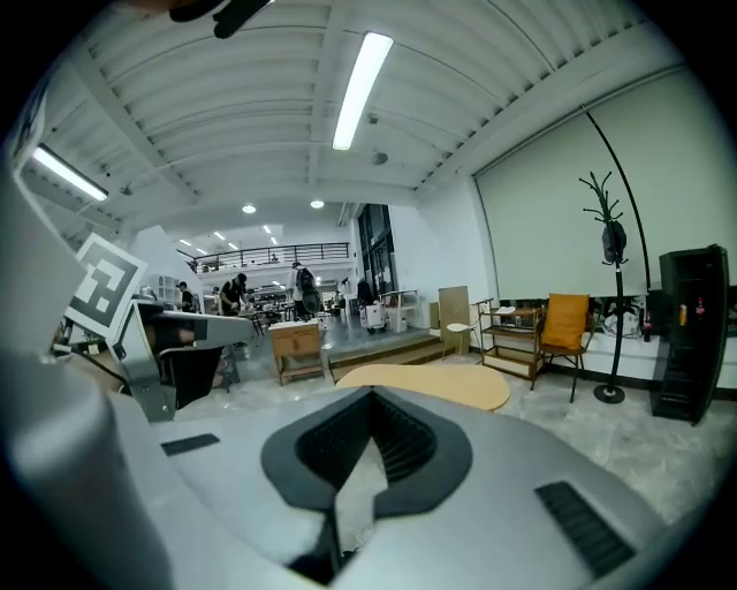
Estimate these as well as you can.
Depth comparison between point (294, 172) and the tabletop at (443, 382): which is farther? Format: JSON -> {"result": "point (294, 172)"}
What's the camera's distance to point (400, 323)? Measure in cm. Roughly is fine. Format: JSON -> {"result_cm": 310}
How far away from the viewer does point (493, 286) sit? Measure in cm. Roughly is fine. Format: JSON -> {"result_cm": 205}
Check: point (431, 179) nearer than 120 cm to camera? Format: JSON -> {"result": false}
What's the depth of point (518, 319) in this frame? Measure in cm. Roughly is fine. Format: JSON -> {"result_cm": 184}
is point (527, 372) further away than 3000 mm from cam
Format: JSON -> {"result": false}
